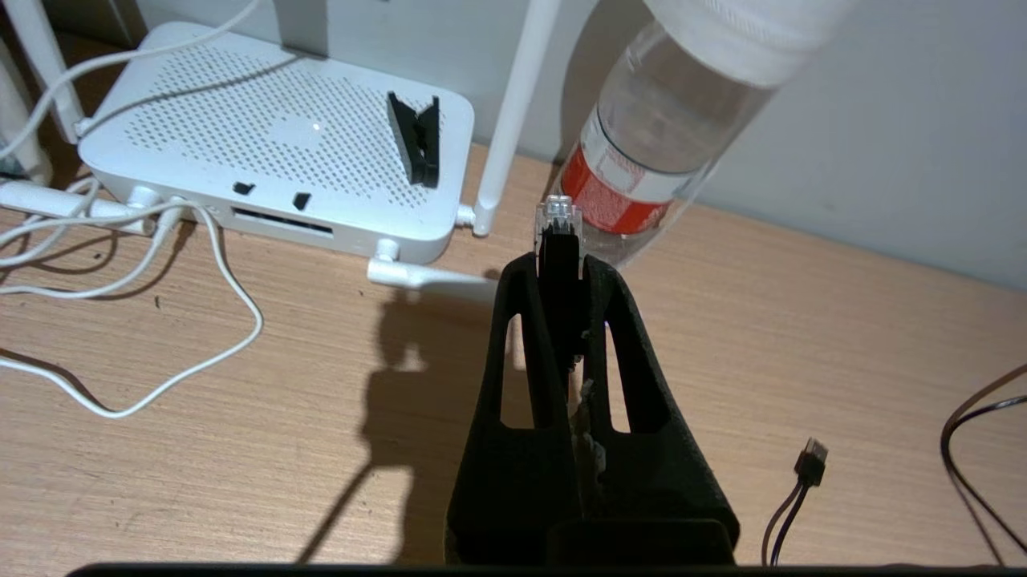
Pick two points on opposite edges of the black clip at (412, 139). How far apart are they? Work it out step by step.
Physical size ≈ 2.6 cm
Endpoints: (395, 139), (439, 139)
Size in pixels = 439 - 395 = 44 px
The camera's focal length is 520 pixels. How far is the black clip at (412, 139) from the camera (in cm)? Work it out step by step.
Depth = focal length × physical size / size in pixels = 520 × 2.6 / 44 = 30.7 cm
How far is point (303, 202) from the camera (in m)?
0.290
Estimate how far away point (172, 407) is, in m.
0.262
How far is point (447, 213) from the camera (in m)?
0.308
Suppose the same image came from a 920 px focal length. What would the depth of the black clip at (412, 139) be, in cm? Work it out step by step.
Depth = focal length × physical size / size in pixels = 920 × 2.6 / 44 = 54.4 cm
